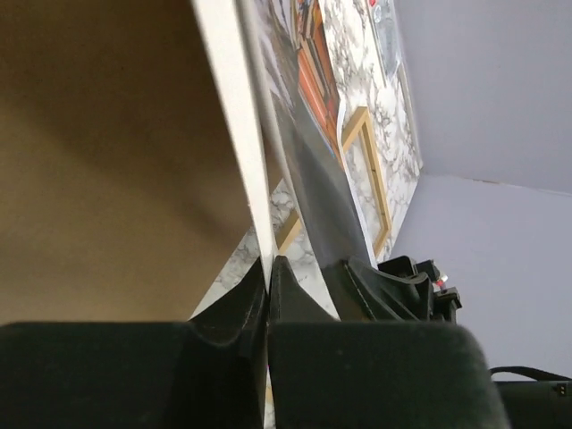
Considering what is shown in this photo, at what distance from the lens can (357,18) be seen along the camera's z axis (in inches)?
19.54

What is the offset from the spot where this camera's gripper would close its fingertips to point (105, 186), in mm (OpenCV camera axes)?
(-127, -43, 105)

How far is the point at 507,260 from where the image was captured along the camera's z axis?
2.671 feet

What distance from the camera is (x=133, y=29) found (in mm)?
246

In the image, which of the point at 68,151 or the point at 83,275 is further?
the point at 83,275

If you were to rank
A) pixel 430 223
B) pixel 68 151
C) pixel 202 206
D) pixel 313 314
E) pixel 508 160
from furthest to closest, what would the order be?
1. pixel 430 223
2. pixel 508 160
3. pixel 202 206
4. pixel 68 151
5. pixel 313 314

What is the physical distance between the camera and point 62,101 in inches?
8.66

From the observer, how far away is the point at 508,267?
0.806 m

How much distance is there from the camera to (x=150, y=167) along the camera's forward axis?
0.281m

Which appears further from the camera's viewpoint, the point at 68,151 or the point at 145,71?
the point at 145,71

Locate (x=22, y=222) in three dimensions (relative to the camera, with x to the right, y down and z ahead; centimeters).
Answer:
(-16.6, 0.2, 21.6)

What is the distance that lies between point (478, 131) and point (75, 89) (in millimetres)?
786

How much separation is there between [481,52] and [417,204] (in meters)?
0.448

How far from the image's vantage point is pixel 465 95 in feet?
2.278

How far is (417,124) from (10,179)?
812mm

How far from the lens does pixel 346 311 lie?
9.19 inches

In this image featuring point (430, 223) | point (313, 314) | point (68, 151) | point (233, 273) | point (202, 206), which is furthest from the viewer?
point (430, 223)

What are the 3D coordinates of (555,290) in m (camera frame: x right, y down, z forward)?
(0.577, 0.154, 0.750)

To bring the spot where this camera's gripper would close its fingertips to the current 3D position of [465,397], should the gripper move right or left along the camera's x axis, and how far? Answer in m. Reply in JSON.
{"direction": "right", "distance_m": 0.022}

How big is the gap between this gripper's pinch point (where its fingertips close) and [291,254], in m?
0.348

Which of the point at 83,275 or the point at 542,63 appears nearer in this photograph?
the point at 83,275

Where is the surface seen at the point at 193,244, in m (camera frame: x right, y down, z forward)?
(-0.092, 0.025, 0.336)

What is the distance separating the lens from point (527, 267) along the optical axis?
790mm

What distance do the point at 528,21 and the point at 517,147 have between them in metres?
0.310

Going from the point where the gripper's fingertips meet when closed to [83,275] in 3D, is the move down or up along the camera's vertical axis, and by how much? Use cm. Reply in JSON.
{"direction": "down", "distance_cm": 2.3}

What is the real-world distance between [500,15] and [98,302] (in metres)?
0.657

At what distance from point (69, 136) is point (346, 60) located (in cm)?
39.4
